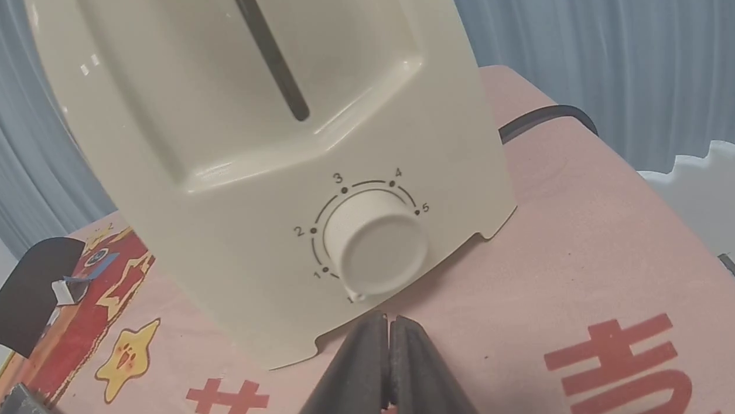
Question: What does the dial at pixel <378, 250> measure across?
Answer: 1.1 inches.

